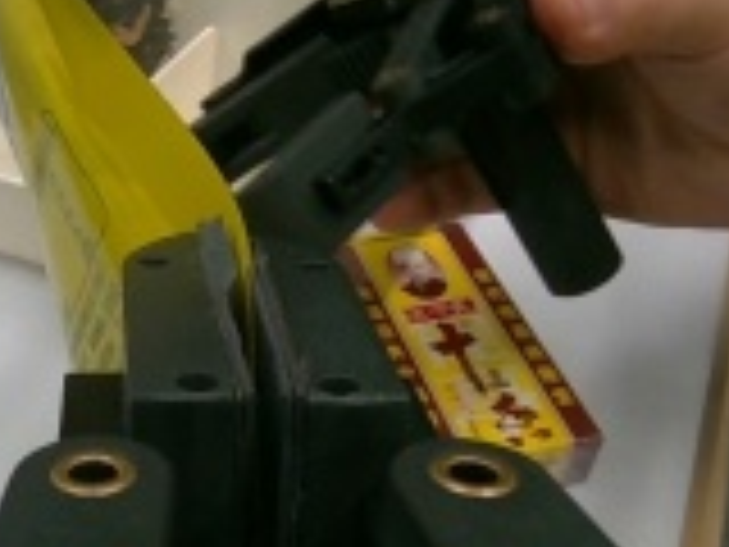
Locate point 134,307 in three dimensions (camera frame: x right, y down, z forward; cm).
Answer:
(-2.3, 0.3, 9.7)

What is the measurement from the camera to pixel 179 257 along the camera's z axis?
0.113 metres

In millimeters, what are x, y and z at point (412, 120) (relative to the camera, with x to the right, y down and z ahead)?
(9, -32, 220)

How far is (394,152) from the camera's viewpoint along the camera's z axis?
0.220m

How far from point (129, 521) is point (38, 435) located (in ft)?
0.961

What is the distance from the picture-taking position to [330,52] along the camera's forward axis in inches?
10.82

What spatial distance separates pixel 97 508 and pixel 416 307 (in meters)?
0.316

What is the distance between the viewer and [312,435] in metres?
0.082

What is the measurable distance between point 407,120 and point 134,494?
159mm

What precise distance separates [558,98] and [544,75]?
0.225ft

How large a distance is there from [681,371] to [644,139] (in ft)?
0.488

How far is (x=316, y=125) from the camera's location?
21.3 cm

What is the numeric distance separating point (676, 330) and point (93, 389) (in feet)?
1.192

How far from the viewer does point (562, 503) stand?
7.6 centimetres

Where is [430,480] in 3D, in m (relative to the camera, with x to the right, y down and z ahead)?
(0.005, 0.016, 0.077)

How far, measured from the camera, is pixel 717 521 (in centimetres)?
35.7

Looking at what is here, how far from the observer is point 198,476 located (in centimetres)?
8.3

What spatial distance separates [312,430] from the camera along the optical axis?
0.082 m
